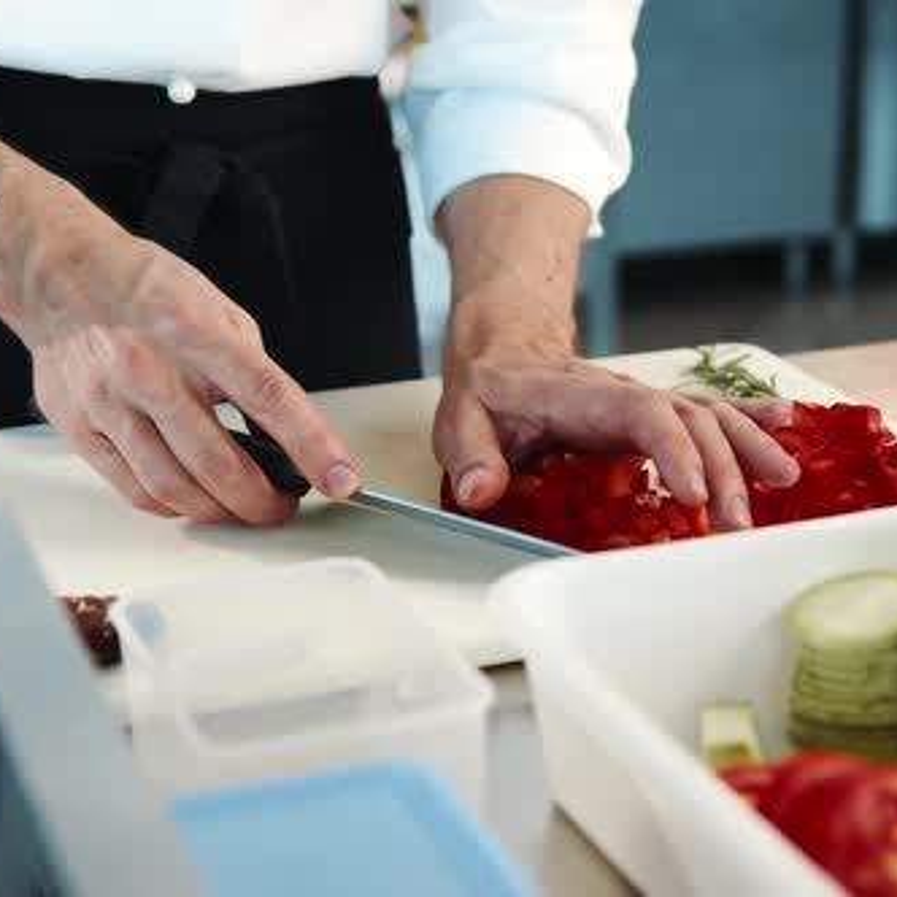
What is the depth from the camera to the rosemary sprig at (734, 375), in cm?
122.9
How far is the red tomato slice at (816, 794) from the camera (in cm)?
53.6
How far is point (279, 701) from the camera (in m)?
0.62
